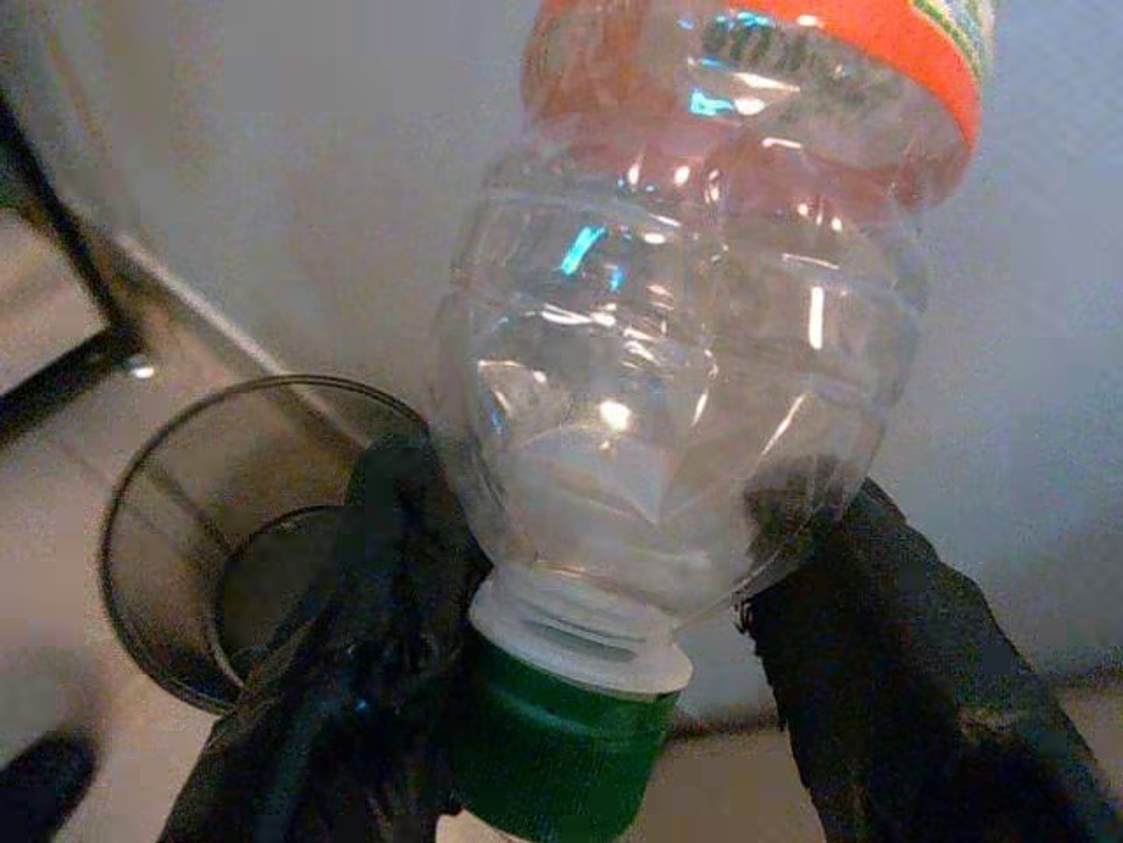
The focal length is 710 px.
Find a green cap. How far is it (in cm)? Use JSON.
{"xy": [555, 756], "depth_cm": 7.0}
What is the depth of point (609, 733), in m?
0.070
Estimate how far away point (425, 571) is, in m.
0.069
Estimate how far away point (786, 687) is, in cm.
7.6
